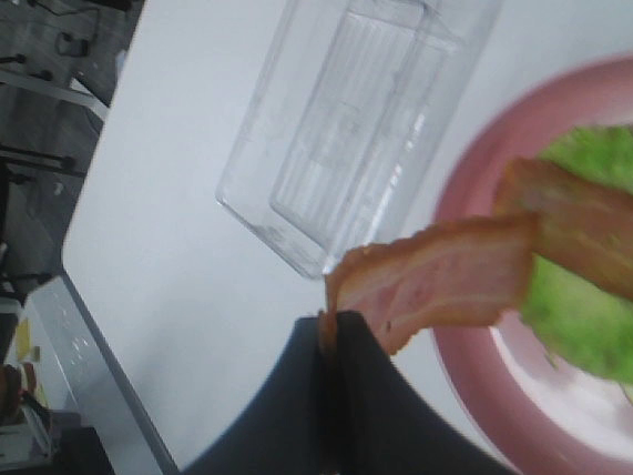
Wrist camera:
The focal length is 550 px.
(1) What's the z-distance of the spot at (308, 272) from the camera?
(A) 0.2 m
(B) 0.6 m
(C) 0.4 m
(D) 0.8 m
Solution: C
(2) How far off is the spot at (44, 256) from the spot at (8, 281)?
(A) 0.2 m
(B) 0.1 m
Solution: A
(3) Estimate the camera's range to the spot at (44, 256).
(A) 1.4 m
(B) 6.2 m
(C) 0.7 m
(D) 2.9 m
Solution: D
(4) Depth to the spot at (53, 171), please.
(A) 0.6 m
(B) 2.8 m
(C) 1.3 m
(D) 0.3 m
Solution: B
(5) How far is the spot at (8, 281) from where the picture was taken?
(A) 2.9 m
(B) 2.0 m
Solution: A
